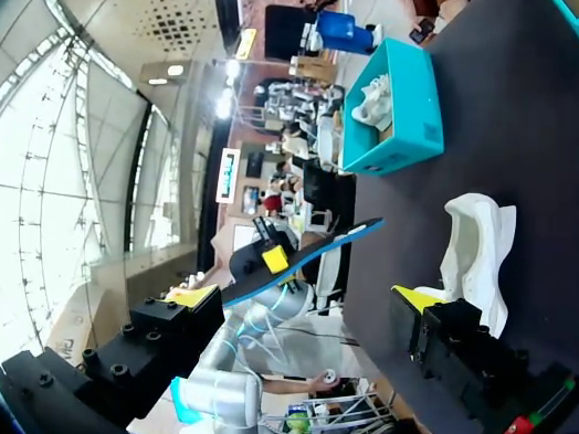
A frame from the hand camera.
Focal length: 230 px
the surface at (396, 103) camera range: 0.41 m
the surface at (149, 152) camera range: 5.79 m
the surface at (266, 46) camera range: 5.44 m
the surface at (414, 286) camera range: 0.51 m
